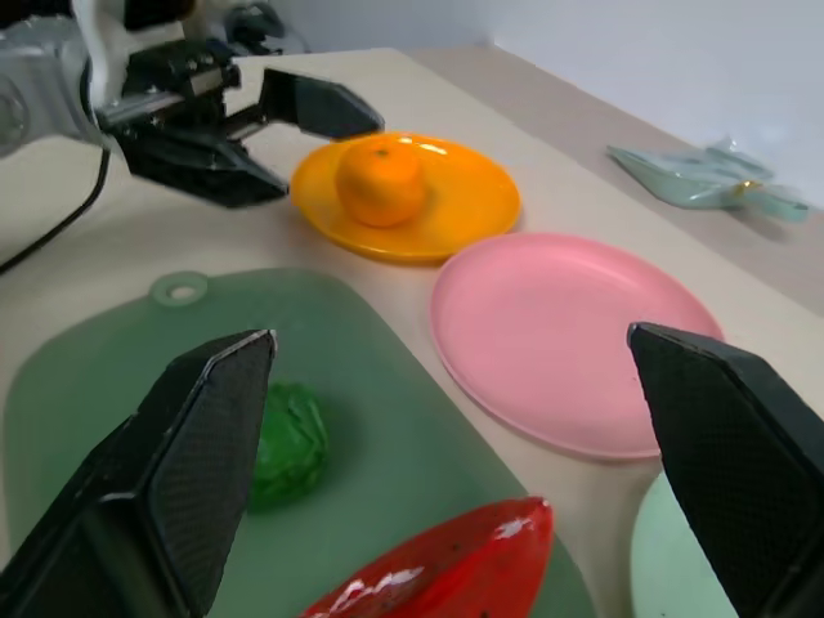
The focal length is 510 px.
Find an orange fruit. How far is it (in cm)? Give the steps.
Position in the image: (380, 180)
Endpoints: (335, 182), (425, 182)
Size in the image = 425 - 335 = 90 px
Real size: about 7.1 cm
Depth = focal length * real size / size in the image = 510 * 7.1 / 90 = 40.2 cm
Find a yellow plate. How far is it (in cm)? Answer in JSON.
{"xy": [477, 207], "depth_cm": 45.1}
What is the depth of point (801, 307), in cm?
39.4
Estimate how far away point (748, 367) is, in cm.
7.1
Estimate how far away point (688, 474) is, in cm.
8.0
